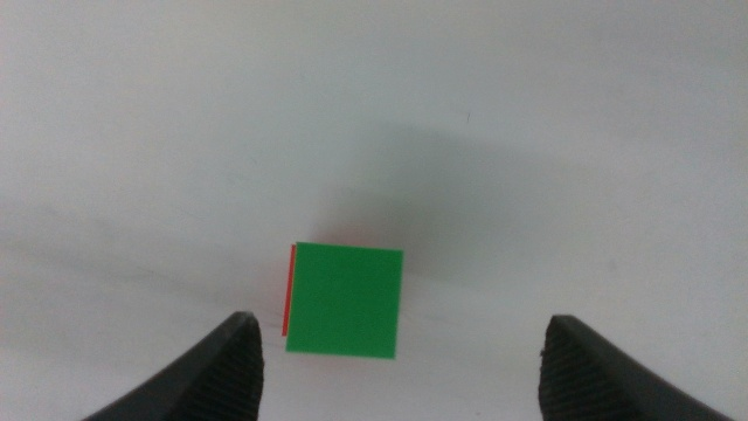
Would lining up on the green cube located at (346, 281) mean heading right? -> No.
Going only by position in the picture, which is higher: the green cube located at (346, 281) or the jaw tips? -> The green cube located at (346, 281).
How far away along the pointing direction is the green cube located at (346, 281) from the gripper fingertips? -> ~11 cm.
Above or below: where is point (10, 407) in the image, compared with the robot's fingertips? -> Below.
